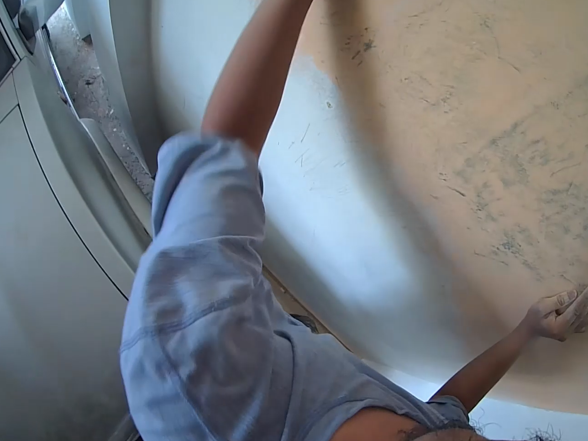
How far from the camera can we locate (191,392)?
0.132m

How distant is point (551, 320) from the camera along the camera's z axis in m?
0.248

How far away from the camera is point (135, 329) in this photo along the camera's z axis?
14.8 centimetres

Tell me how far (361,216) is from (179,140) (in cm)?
38.4

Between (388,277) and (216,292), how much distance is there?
1.699 ft

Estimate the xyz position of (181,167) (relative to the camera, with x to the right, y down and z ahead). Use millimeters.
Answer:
(-105, -49, 241)

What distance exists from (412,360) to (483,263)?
0.723 metres

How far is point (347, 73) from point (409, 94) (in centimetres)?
9.2

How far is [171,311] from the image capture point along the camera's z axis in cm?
15.9

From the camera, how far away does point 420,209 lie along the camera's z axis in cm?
40.1

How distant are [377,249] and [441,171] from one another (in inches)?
10.83

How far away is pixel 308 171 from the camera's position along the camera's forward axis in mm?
564

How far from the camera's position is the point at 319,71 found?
35.7cm

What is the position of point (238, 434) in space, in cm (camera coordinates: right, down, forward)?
(-3.8, 12.5, 12.8)

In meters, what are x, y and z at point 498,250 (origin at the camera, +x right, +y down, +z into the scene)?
(0.290, 0.042, 0.321)

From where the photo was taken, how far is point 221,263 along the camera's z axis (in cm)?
19.3

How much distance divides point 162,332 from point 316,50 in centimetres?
36.6

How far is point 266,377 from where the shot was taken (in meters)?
0.165
